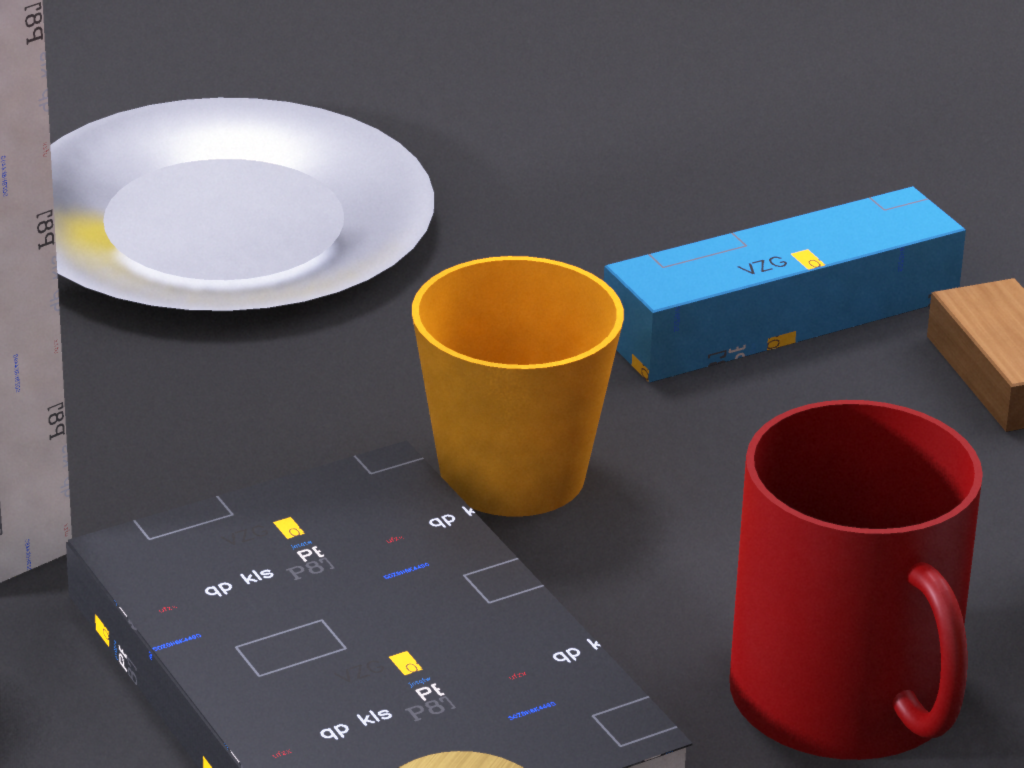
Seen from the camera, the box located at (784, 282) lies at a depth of 1.59 m.
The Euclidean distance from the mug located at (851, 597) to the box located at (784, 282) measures 0.30 m.
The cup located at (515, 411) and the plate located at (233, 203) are 0.30 m apart.
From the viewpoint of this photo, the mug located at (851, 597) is 1.32 m away.
